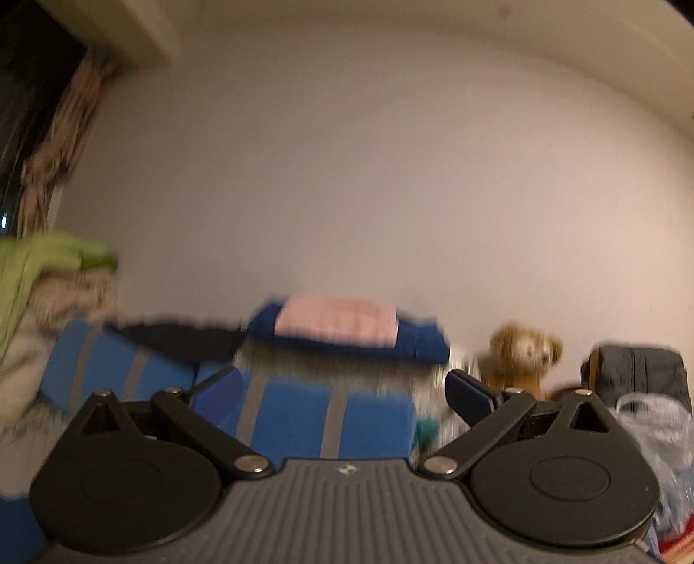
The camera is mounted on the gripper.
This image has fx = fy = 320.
Weighing point (530, 136) against point (123, 77) for camera distance, the nearer is point (530, 136).
Weighing point (146, 151) against point (491, 238) for camera distance, the nearer is point (491, 238).
Weighing point (611, 362) against point (613, 279) for camera distance, the nearer is point (611, 362).
The depth at point (600, 214) is 1.040 meters.
From point (613, 279) to point (146, 151) it is 2.212 meters.
The real-world distance between point (491, 238) and point (530, 136) is approximately 0.539 meters.
